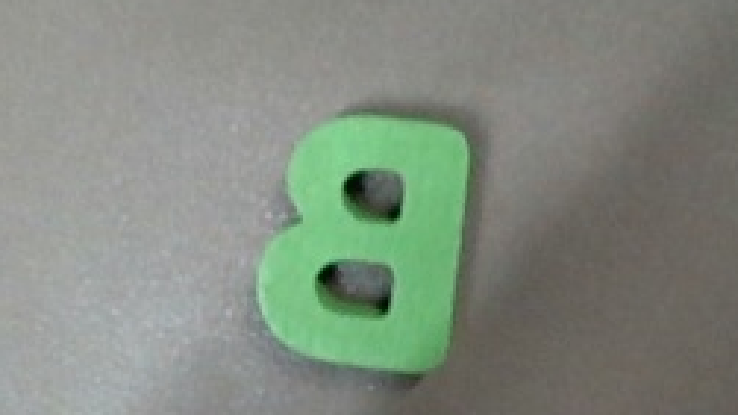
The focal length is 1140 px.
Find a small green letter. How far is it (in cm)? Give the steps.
Position in the image: (410, 242)
Edge pixels: (348, 363), (376, 115)
Span in pixels = sqrt((376 - 348)**2 + (363 - 115)**2) = 250 px
Actual span ~ 3.1 cm
Distance from the camera = focal length * actual span / span in pixels = 1140 * 3.1 / 250 = 14.1 cm
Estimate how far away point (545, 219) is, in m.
0.147
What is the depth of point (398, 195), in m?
0.146
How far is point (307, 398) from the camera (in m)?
0.151
